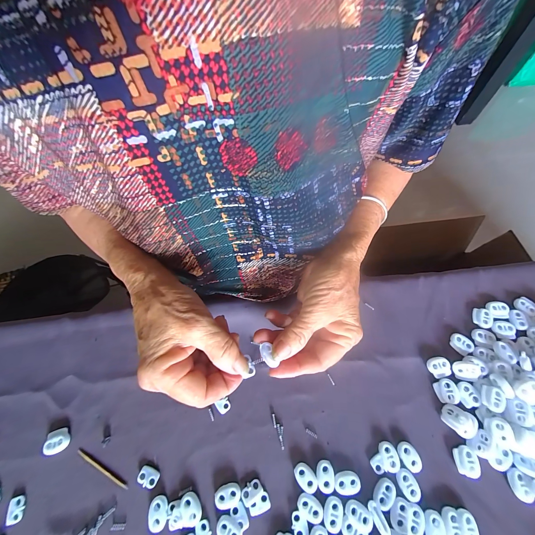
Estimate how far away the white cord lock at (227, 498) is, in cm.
20.4
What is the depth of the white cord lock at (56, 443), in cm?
22.5
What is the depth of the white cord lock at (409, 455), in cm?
21.0
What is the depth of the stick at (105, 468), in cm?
21.6
